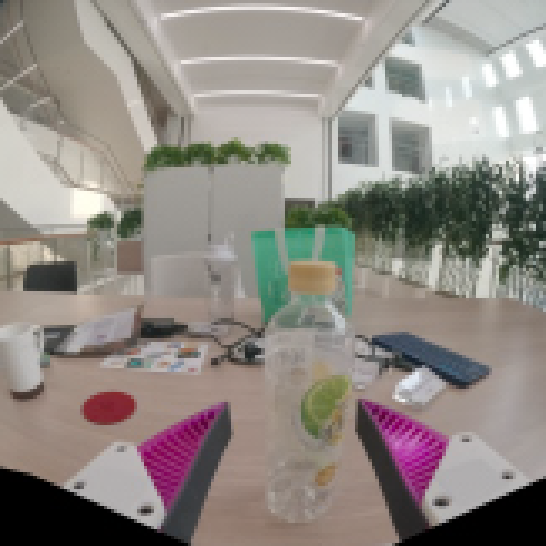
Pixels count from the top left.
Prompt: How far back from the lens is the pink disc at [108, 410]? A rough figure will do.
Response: 0.3 m

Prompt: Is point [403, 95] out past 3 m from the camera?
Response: Yes

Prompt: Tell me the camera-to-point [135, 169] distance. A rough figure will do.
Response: 6.7 m

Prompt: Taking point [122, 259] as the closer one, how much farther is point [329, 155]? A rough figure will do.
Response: 4.9 m

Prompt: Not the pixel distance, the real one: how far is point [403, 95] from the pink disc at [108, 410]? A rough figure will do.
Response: 8.4 m

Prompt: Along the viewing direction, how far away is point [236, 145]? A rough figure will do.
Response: 3.1 m

